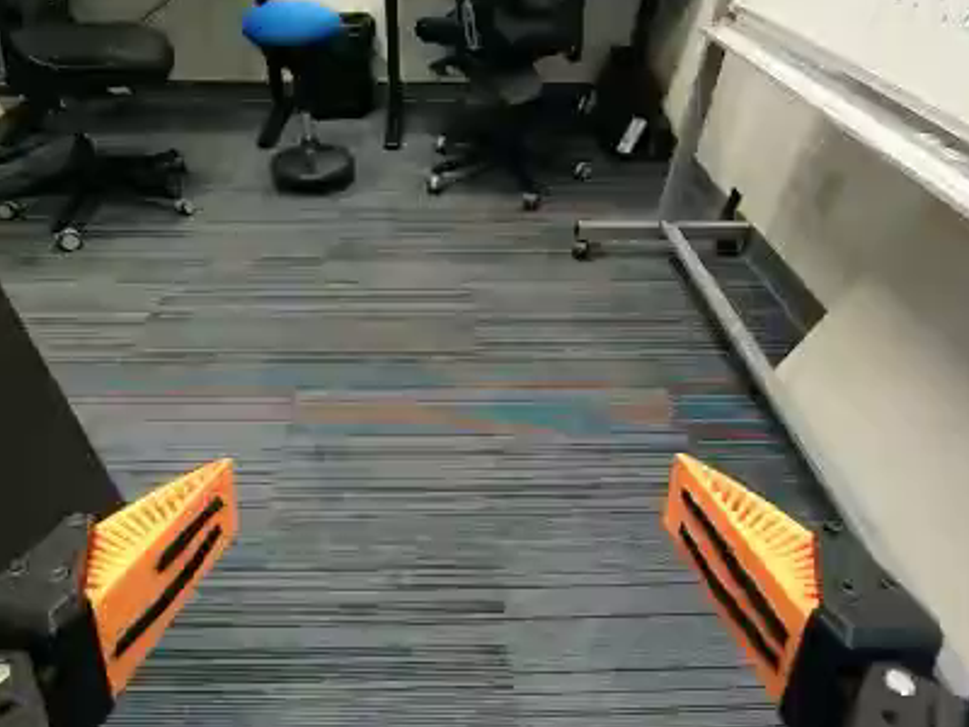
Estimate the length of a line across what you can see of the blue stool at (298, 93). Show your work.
Real span ≈ 62.6 cm
Opposite edges: (290, 1), (307, 192)
Span in the image = sqrt((307 - 290)^2 + (192 - 1)^2) = 192 px
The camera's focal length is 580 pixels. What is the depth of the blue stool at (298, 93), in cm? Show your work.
Distance = focal length * real span / span in the image = 580 * 62.6 / 192 = 189.1 cm
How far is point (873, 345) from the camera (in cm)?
113.9
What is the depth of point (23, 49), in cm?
162.4
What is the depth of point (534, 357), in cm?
150.8
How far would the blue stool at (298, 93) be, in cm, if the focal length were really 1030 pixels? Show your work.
Distance = focal length * real span / span in the image = 1030 * 62.6 / 192 = 335.8 cm
